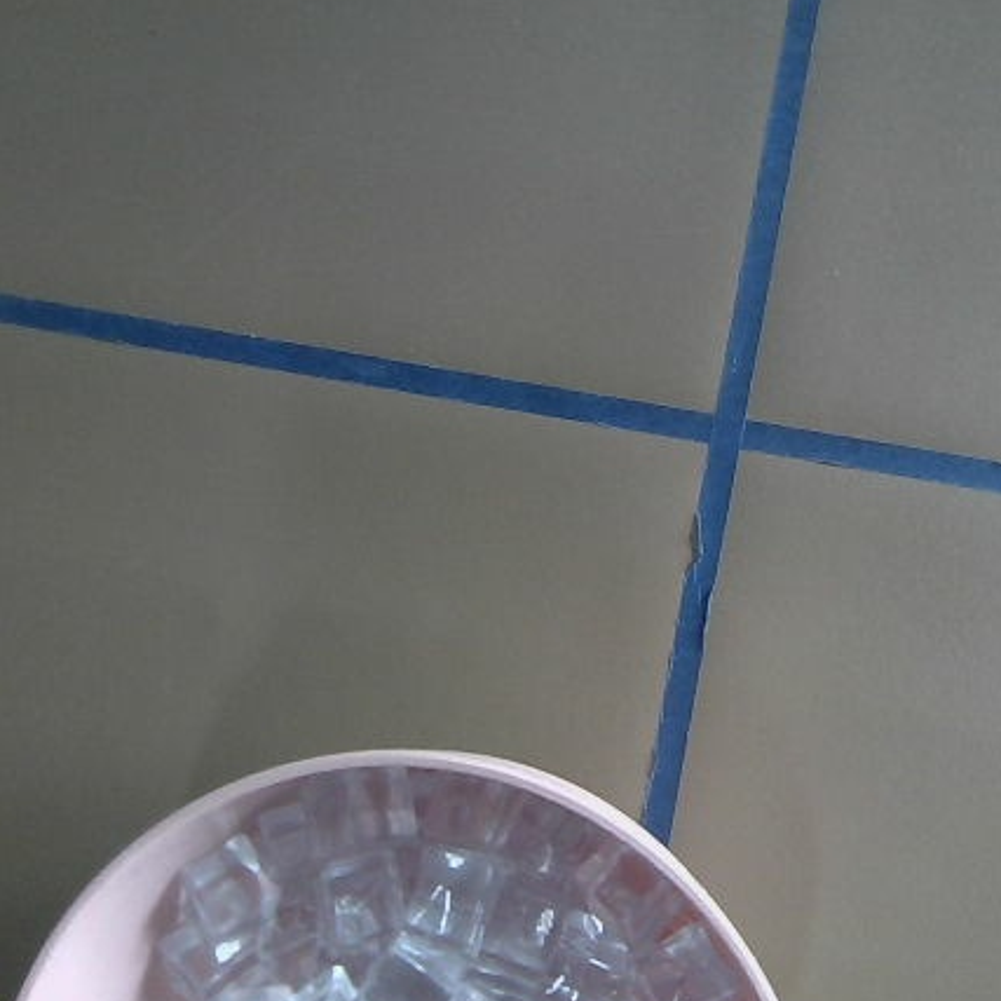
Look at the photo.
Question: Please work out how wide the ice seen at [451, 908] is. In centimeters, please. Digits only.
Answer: 2

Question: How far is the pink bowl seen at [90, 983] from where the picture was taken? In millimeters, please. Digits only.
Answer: 286

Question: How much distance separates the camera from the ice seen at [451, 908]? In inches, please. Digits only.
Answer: 11

